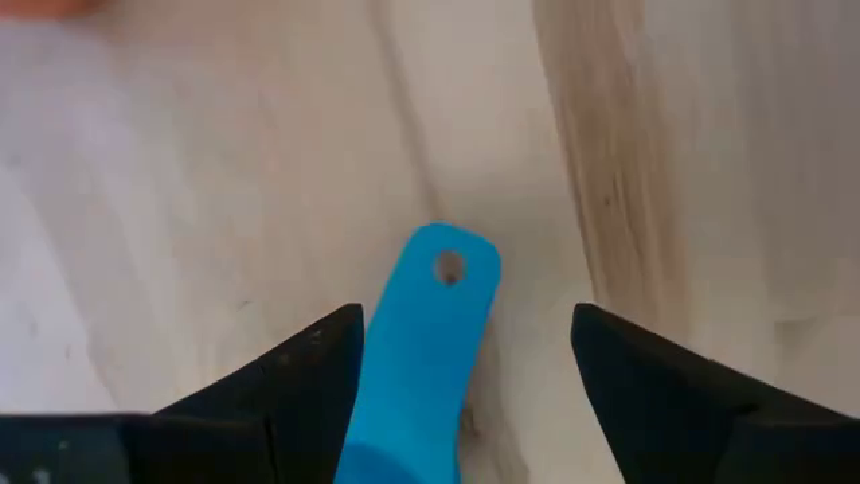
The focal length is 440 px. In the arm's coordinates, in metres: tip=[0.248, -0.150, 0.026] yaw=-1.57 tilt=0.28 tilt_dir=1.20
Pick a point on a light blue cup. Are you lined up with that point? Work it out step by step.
Light blue cup: at (423, 352)
Going straight down, the gripper lands at: (483, 299)
Offset right in the image ≈ -0.016 m
Offset up in the image ≈ -0.015 m
Image right, in the arm's axes = (cos(yaw), sin(yaw)) = (cos(-1.57), sin(-1.57)) = (0.001, -1.000)
Image up, in the arm's axes = (-sin(yaw), cos(yaw)) = (1.000, 0.001)
Move = offset right × image right + offset up × image up = -0.016 × (0.001, -1.000) + (-0.015) × (1.000, 0.001) = (-0.015, 0.016) m
New position = tip + move = (0.248, -0.150) + (-0.015, 0.016) = (0.233, -0.134) m
Length of the move = √((-0.015)² + 0.016²) = 0.022 m
Lined up (within 0.02 m)? 0.022 ≥ 0.02, so no
